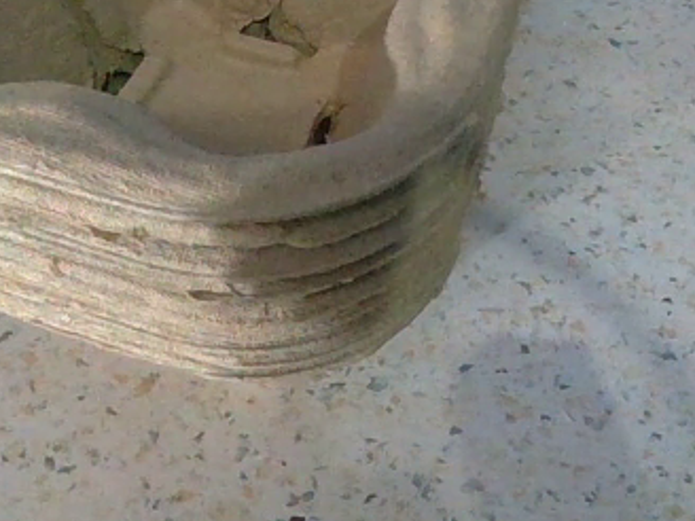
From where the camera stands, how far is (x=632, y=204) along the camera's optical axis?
0.216 m

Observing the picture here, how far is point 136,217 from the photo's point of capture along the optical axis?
0.108m

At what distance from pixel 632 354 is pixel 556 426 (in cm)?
2.7

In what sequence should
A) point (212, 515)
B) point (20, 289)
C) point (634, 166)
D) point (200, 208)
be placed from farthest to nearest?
point (634, 166), point (212, 515), point (20, 289), point (200, 208)

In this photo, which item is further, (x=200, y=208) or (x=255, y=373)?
(x=255, y=373)

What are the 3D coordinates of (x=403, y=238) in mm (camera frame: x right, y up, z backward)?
(8, 3, -120)

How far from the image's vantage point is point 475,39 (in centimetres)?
12.0

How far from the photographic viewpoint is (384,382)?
18.4cm

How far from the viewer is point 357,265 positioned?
0.120 meters

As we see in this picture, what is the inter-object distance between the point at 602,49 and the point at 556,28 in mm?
16

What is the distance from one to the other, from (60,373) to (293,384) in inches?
1.99

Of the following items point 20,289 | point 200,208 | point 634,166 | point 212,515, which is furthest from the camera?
point 634,166

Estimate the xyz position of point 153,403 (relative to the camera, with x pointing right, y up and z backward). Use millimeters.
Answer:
(-41, -30, -180)

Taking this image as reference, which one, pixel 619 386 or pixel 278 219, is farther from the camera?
pixel 619 386

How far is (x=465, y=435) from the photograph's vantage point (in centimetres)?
17.7

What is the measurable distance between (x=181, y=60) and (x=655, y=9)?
16.9 centimetres

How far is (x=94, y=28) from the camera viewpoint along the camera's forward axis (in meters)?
0.165

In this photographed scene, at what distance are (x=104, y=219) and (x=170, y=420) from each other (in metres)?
0.079

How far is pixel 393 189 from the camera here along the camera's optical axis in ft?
0.361

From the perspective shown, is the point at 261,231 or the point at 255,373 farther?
the point at 255,373

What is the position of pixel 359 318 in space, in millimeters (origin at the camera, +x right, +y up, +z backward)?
(2, -9, -132)

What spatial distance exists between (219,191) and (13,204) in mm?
30

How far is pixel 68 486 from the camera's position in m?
0.170
